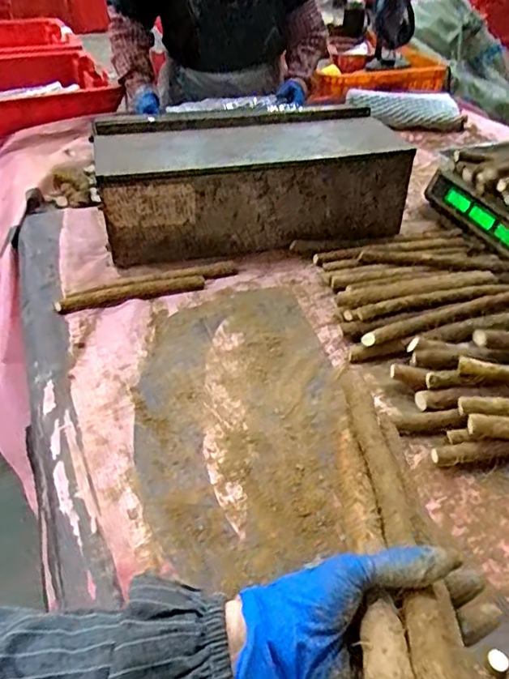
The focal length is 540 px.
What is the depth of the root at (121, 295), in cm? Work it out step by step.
Opposite edges: (54, 306), (204, 279)
Physical size ~ 23.3 cm
Size in the image = sqrt((204 - 54)**2 + (306 - 279)**2) = 152 px
Distance from the camera = focal length * physical size / size in the image = 540 * 23.3 / 152 = 82.8 cm
